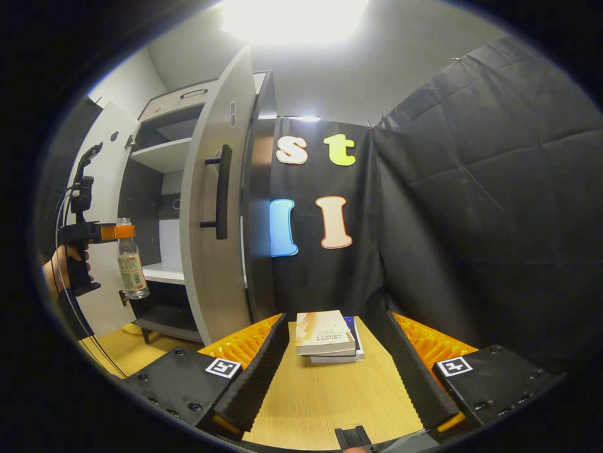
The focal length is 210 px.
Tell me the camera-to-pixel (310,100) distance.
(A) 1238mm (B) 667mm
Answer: A
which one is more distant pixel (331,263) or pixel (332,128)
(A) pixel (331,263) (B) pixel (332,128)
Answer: B
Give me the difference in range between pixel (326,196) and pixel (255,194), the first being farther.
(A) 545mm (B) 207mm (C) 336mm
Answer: A
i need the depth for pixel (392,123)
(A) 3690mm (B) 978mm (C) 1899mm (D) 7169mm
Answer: B
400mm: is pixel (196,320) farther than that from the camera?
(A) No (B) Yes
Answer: A
